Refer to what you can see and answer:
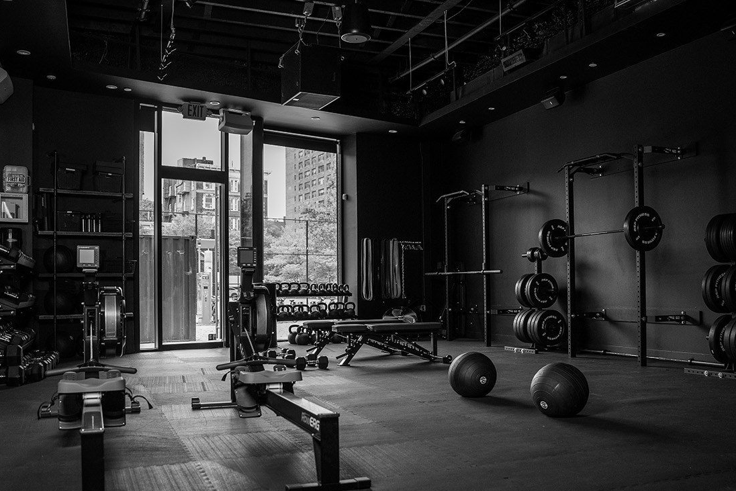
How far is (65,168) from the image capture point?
26.5 ft

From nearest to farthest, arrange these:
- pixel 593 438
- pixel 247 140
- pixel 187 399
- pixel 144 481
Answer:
pixel 144 481, pixel 593 438, pixel 187 399, pixel 247 140

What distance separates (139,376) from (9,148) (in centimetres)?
328

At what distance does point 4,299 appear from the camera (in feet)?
20.2

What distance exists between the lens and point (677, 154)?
6.69 m

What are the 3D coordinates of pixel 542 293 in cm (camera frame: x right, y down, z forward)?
(218, 60, 798)

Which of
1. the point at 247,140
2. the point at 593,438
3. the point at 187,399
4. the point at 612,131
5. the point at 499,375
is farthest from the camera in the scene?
the point at 247,140

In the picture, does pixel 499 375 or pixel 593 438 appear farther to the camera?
pixel 499 375

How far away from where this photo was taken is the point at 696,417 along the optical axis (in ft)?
12.9

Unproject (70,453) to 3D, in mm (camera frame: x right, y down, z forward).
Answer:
(-1530, 1068, 3347)

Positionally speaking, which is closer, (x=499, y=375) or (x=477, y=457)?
(x=477, y=457)

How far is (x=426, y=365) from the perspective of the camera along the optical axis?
6.82 meters

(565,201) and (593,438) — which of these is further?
(565,201)

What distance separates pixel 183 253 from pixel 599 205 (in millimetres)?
5628

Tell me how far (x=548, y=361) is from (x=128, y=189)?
18.5 ft

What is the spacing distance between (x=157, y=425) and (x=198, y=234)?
18.5 feet

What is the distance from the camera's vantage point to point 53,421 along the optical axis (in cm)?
418

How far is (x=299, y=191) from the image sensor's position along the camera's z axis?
10.6 metres

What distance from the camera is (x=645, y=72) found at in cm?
723

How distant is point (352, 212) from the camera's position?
34.8 ft

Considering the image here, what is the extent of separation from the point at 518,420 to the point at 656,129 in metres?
4.50

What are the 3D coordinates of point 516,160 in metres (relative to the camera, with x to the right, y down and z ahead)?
(2.13, -1.22, 9.32)

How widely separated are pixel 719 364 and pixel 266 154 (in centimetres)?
695
